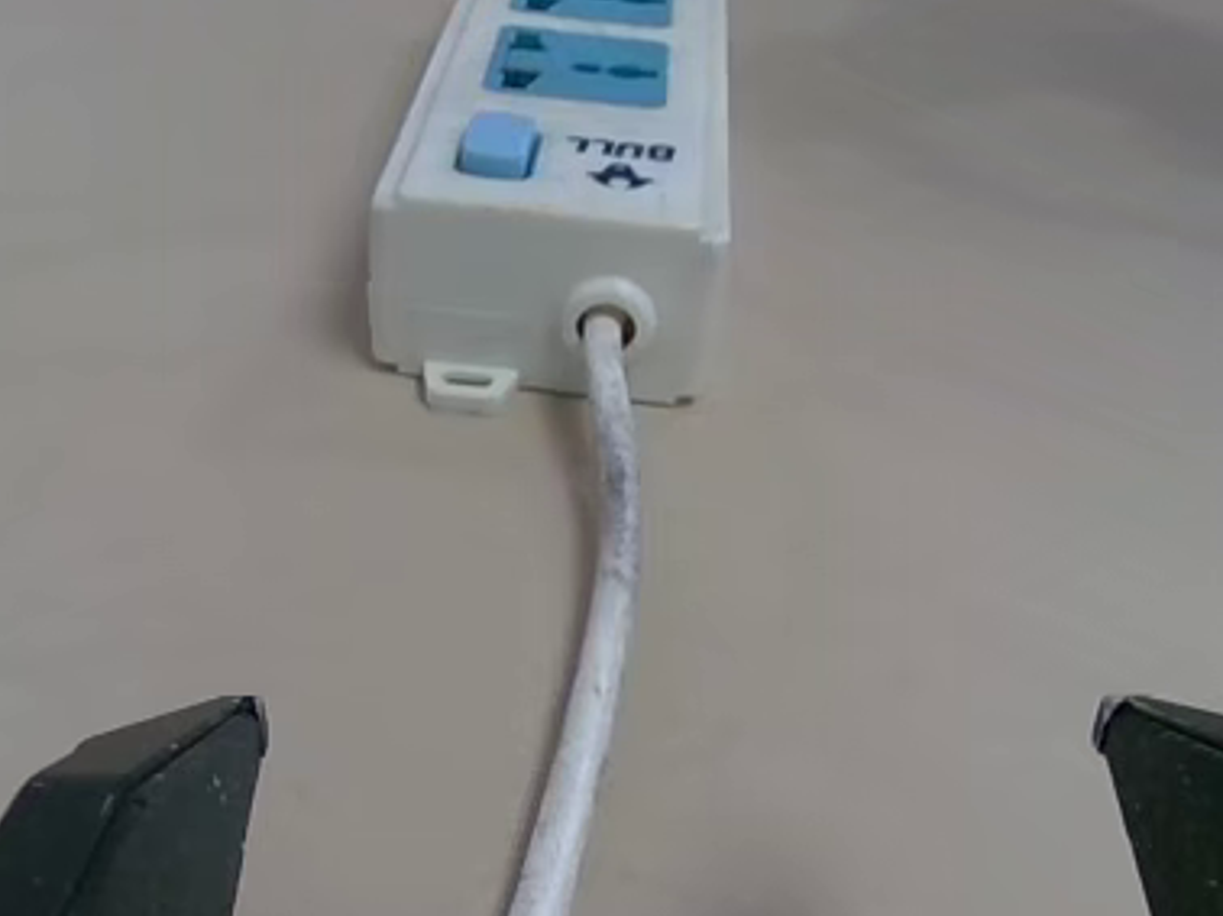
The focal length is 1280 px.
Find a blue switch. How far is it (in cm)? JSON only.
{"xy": [496, 150], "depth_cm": 19.7}
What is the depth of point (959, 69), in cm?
33.3
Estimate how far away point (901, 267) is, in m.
0.256
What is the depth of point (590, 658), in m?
0.162
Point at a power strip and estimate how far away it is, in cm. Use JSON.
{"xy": [551, 189], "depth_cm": 19.6}
